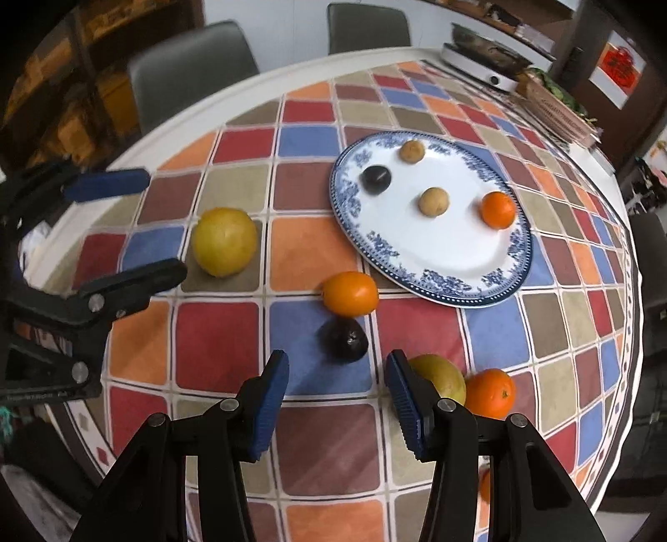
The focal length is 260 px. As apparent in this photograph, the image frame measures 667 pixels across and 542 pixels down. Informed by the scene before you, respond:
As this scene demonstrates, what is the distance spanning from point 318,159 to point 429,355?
0.711 ft

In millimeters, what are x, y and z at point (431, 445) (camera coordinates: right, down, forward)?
(29, 49, 65)

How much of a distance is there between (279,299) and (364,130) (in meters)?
0.237

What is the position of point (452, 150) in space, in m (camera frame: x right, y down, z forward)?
(0.142, -0.169, 0.263)

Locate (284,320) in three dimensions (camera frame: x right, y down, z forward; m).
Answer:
(-0.038, 0.024, 0.181)

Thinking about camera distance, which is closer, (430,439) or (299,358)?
(430,439)

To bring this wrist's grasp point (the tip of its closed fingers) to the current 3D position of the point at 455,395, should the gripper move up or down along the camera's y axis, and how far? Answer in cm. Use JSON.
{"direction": "down", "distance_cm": 2.5}

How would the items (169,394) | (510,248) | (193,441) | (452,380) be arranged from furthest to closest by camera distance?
(510,248) → (169,394) → (452,380) → (193,441)

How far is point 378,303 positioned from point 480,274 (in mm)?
98

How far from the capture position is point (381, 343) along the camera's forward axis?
180mm

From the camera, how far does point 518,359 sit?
182 mm

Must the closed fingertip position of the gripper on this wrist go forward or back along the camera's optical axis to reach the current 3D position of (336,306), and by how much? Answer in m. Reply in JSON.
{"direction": "forward", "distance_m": 0.038}

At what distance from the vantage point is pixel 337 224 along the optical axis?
0.217 meters

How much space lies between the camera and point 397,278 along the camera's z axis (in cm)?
18.5

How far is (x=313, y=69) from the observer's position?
362 mm

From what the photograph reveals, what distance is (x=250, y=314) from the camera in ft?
0.593

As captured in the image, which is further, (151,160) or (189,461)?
(151,160)

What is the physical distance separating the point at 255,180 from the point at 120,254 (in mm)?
161

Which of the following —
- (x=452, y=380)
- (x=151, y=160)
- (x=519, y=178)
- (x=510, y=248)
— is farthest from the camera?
(x=519, y=178)

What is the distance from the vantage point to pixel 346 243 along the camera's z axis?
0.210 m

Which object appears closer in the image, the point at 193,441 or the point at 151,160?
the point at 193,441

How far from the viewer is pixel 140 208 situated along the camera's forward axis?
21.0cm

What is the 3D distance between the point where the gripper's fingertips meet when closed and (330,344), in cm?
3.5

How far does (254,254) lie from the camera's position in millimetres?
199

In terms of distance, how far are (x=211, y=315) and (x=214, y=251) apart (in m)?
0.051

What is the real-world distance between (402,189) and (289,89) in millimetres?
271

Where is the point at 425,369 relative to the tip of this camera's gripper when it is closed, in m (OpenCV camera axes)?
(0.049, 0.011, 0.008)
